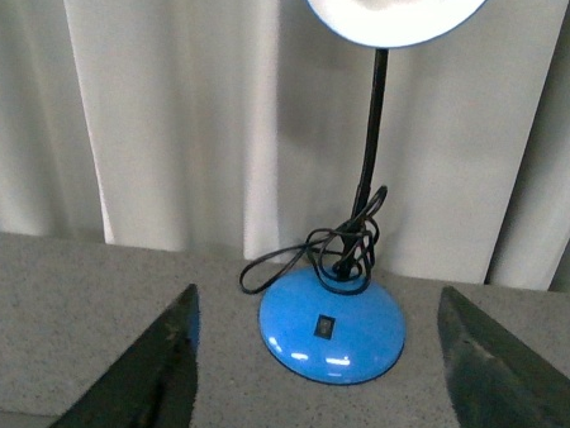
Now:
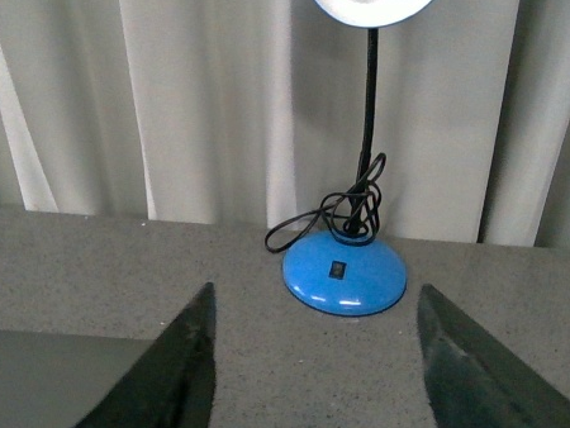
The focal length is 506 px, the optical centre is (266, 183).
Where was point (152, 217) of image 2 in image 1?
[109, 240]
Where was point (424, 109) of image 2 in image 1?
[437, 134]
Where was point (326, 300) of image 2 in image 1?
[309, 359]
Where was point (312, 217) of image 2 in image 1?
[296, 251]
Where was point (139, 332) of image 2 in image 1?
hidden
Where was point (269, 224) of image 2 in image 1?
[245, 253]
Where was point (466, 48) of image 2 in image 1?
[494, 65]
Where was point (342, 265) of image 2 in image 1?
[330, 321]
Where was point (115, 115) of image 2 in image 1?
[65, 121]
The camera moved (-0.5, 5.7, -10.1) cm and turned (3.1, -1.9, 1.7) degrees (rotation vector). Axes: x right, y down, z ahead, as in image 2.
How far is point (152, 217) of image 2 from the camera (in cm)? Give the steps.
Same point in image 1: (109, 240)
Lens distortion: small
Without the rotation = (109, 240) rotated by (-3.1, 1.9, -1.7) degrees = (128, 272)
Shift in y = 272 - 217 = 55 px
Pixels from centre = 272 - 183 = 89 px
Depth = (focal length * move down - pixels from centre * move ahead) / shift = (506 * 5.7 - 89 * (-10.1)) / 55 = (2884.2 - (-898.9)) / 55 = 3783.1 / 55 = 68.8 cm
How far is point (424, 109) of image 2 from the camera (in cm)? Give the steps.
Same point in image 1: (437, 134)
Lens distortion: small
Without the rotation = (437, 134) rotated by (-3.1, 1.9, -1.7) degrees = (454, 156)
Shift in y = 156 - 109 = 47 px
Pixels from centre = 156 - 183 = -27 px
Depth = (focal length * move down - pixels from centre * move ahead) / shift = (506 * 5.7 - (-27) * (-10.1)) / 47 = (2884.2 - 272.7) / 47 = 2611.5 / 47 = 55.6 cm
